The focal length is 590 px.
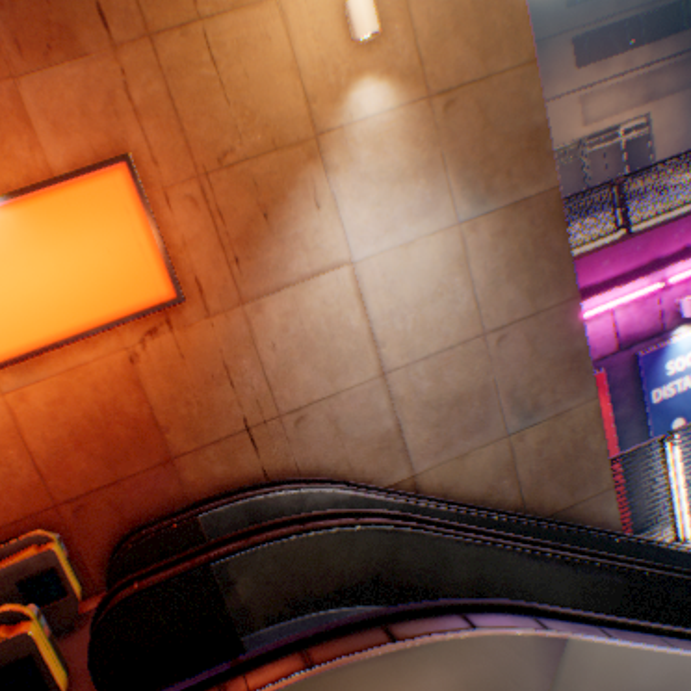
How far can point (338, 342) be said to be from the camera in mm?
7812

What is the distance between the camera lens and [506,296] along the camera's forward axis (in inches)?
338

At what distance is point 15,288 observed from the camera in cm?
624

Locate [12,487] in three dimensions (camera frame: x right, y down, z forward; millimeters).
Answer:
(-4003, 1693, 6483)

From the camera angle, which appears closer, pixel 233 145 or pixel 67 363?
pixel 67 363

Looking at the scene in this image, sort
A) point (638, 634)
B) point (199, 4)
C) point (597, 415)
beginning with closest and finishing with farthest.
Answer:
1. point (638, 634)
2. point (199, 4)
3. point (597, 415)

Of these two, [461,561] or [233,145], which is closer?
[461,561]

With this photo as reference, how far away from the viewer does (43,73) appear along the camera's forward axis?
6.43 m

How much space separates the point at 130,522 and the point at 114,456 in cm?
91

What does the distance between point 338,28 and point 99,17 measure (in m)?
2.66

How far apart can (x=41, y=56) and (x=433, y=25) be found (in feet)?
14.7

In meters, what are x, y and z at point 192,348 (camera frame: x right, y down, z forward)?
(-1.89, 0.06, 7.15)

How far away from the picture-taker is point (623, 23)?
39.7 metres

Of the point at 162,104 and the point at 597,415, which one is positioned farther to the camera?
the point at 597,415

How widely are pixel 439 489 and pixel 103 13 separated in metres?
7.03

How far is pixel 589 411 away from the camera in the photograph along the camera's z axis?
9.25 metres

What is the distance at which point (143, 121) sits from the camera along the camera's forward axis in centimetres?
682

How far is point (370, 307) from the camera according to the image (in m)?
7.92

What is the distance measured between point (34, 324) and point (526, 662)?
5771 mm

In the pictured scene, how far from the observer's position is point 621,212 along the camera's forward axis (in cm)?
1512

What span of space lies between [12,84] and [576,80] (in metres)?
37.4

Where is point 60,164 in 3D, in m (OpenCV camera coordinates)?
(-3.15, -1.95, 6.53)

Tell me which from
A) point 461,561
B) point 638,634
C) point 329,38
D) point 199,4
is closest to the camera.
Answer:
point 638,634
